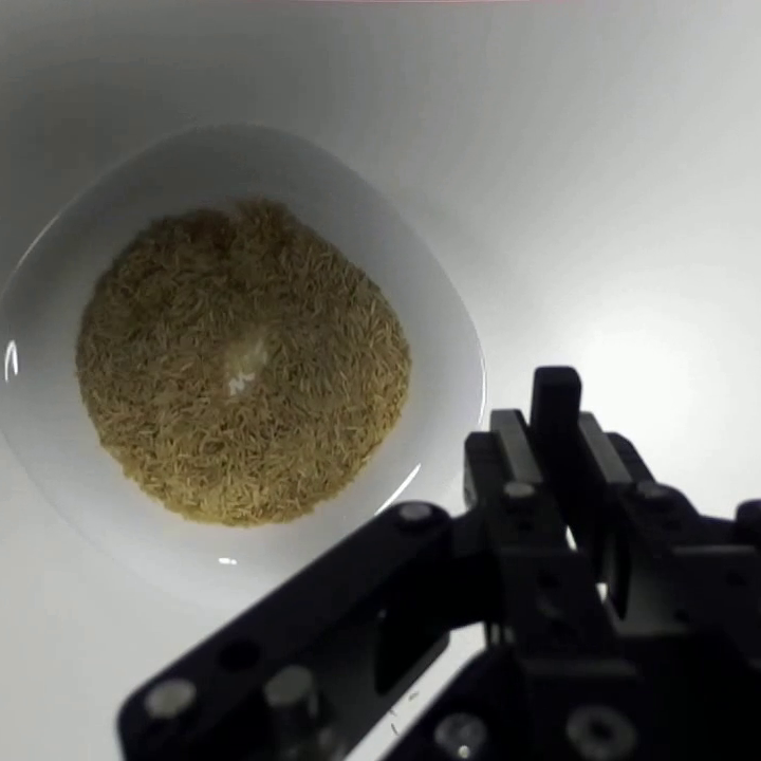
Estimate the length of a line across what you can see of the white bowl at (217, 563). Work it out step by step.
True size ≈ 21.6 cm
Edges: (30, 474), (426, 248)
Apparent size = √((426 − 30)² + (474 − 248)²) = 456 px
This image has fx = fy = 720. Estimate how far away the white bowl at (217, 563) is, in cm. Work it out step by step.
Distance = focal length × true size ÷ apparent size = 720 × 21.6 ÷ 456 = 34.1 cm
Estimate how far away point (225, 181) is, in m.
0.34
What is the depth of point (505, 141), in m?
0.36
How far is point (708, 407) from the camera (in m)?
0.39
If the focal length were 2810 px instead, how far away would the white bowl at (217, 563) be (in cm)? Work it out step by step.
Distance = focal length × true size ÷ apparent size = 2810 × 21.6 ÷ 456 = 133.1 cm
